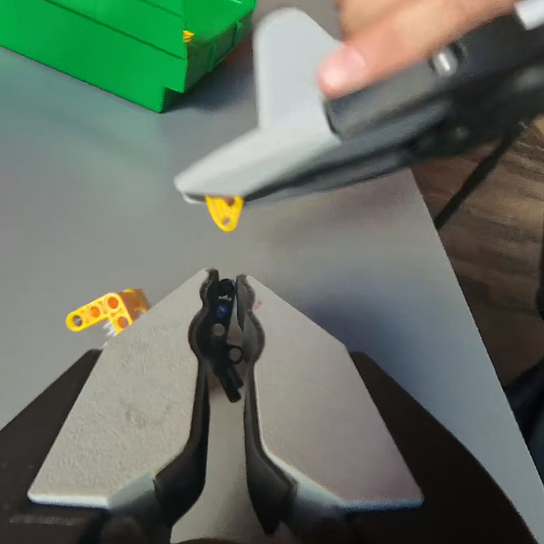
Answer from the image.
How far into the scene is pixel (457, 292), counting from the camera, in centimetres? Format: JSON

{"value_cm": 31.1}

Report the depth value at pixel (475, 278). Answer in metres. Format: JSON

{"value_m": 1.782}

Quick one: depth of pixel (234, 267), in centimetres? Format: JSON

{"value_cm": 25.2}

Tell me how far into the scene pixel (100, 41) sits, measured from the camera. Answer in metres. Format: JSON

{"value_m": 0.317}

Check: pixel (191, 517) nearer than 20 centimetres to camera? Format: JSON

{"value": true}

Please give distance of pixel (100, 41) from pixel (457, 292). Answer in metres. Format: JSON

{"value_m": 0.330}

